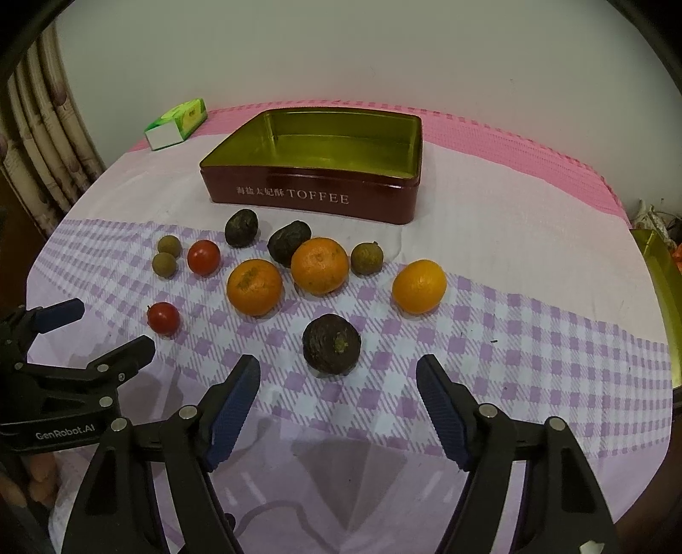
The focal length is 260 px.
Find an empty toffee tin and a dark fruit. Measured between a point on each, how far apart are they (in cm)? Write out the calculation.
Empty toffee tin: pixel (316, 200), depth: about 23.8 cm
Dark fruit: pixel (331, 350), depth: about 14.8 cm
Gap in the image plane: about 12.0 cm
Depth gap = 23.8 - 14.8 = 9.0 cm
Total distance = sqrt(gap in the image plane^2 + depth gap^2) = sqrt(12.0^2 + 9.0^2) = 15.0 cm
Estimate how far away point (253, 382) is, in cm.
10.4
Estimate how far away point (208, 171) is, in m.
0.231
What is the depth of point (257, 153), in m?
0.332
